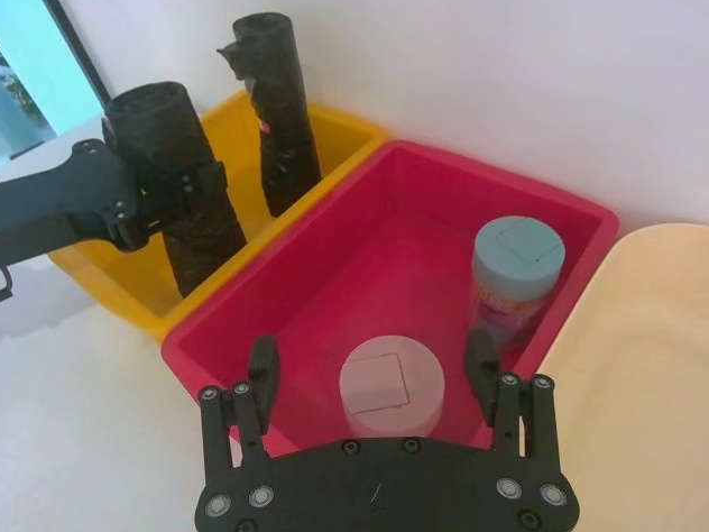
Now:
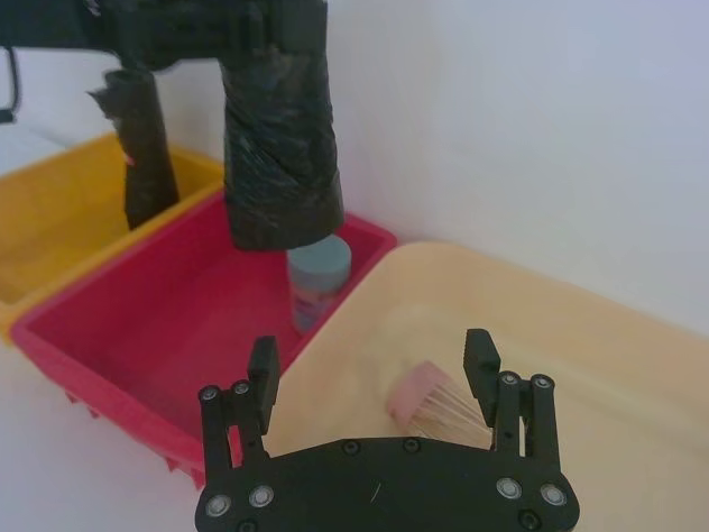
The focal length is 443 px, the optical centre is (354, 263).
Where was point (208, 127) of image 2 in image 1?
[350, 76]
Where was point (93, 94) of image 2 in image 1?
[223, 52]
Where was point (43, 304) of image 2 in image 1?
[190, 318]
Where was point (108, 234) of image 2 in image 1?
[247, 211]
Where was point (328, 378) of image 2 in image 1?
hidden
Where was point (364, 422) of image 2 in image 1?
[578, 472]
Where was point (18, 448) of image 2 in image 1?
[181, 466]
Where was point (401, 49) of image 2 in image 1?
out of view
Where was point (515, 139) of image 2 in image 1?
out of view
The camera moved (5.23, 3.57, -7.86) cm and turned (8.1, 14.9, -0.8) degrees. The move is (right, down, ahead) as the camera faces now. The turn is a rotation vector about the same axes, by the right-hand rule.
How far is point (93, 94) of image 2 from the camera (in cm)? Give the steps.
Same point in image 1: (223, 52)
Lens distortion: small
Without the rotation = (223, 52) rotated by (-8.1, -14.9, 0.8) degrees = (99, 103)
Shift in y = 103 − 94 = 9 px, too small to triangulate
Depth ≈ 36.5 cm
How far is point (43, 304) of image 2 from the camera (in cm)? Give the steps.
Same point in image 1: (190, 318)
Lens distortion: small
Without the rotation = (190, 318) rotated by (-8.1, -14.9, 0.8) degrees = (32, 393)
Shift in y = 393 − 304 = 89 px
Pixels from centre = 393 − 263 = 130 px
Depth = (focal length × move down − pixels from centre × move ahead) ÷ shift = (443 × 3.57 − 130 × (-7.86)) ÷ 89 = (1581.51 − (-1021.8)) ÷ 89 = 2603.31 ÷ 89 = 29.3 cm
